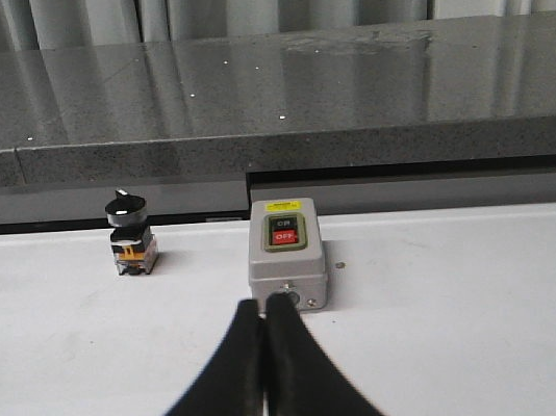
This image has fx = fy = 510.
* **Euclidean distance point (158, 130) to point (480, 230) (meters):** 0.315
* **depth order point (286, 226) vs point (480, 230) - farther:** point (480, 230)
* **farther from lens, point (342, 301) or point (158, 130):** point (158, 130)
